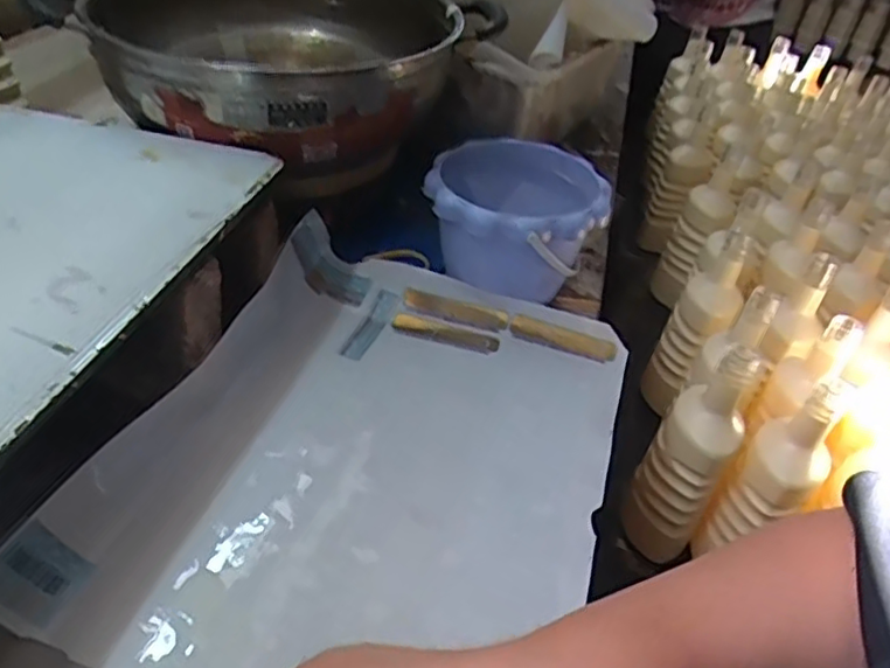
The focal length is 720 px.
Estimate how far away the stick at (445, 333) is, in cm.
61.9
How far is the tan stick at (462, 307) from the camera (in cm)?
60.6
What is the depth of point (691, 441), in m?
0.65
